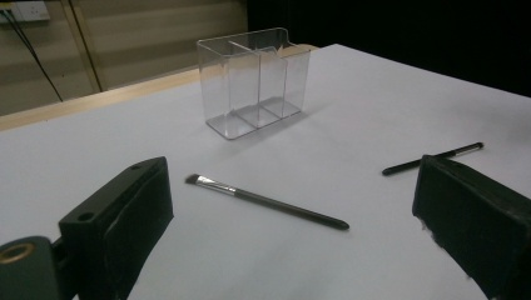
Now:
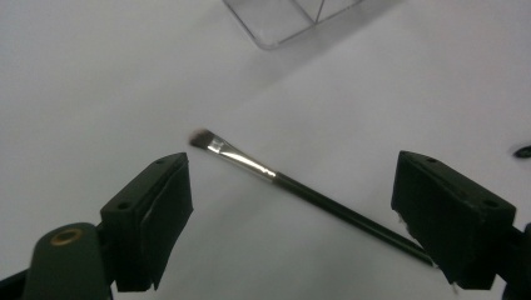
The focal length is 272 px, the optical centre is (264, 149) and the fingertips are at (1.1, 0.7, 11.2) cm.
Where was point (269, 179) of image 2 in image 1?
[232, 193]
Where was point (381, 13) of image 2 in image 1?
[295, 123]
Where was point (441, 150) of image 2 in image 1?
[338, 178]
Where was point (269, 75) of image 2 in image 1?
[232, 151]
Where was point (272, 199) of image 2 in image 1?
[235, 203]
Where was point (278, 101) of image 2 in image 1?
[238, 161]
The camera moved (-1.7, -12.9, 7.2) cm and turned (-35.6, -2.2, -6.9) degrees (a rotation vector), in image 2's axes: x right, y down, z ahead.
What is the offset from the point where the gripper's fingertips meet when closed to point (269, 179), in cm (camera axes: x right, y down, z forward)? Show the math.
In image 1: (232, 193)
Lens distortion: small
With the camera's turn undone = (232, 193) rotated by (35.6, 2.2, 6.9) degrees = (246, 10)
Disparity in y = 10 − 179 = -169 px
Pixels from centre = 10 − 149 = -139 px
Depth = (focal length × move down − pixels from centre × move ahead) / disparity = (272 × (-12.9) − (-139) × 7.2) / (-169) = (-3508.8 − (-1000.8)) / (-169) = -2508 / (-169) = 14.8 cm
Right of the camera = (x − centre x) × depth / focal length = (269 − 264) × 14.8 / 272 = 0.3 cm
Down from the camera = (y − centre y) × depth / focal length = (179 − 149) × 14.8 / 272 = 1.6 cm
From the fingertips = (right, down, depth) − fingertips = (0.3, 1.6, 14.8) − (1.1, 0.7, 11.2) = (-0.8, 0.9, 3.6) cm
Between the fingers? no
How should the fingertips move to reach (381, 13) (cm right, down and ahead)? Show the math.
In image 1: (295, 123)
Lens distortion: small
With the camera's turn undone = (295, 123) rotated by (35.6, 2.2, 6.9) degrees = (334, -81)
Disparity in y = -81 − 13 = -94 px
Pixels from centre = -81 − 149 = -230 px
Depth = (focal length × move down − pixels from centre × move ahead) / disparity = (272 × (-12.9) − (-230) × 7.2) / (-94) = (-3508.8 − (-1656)) / (-94) = -1852.8 / (-94) = 19.7 cm
Right of the camera ≈ 8.5 cm
Down from the camera ≈ -10.0 cm
From the fingertips = (right, down, depth) − fingertips = (8.5, -10.0, 19.7) − (1.1, 0.7, 11.2) = (7.4, -10.7, 8.5) cm
Between the fingers? no
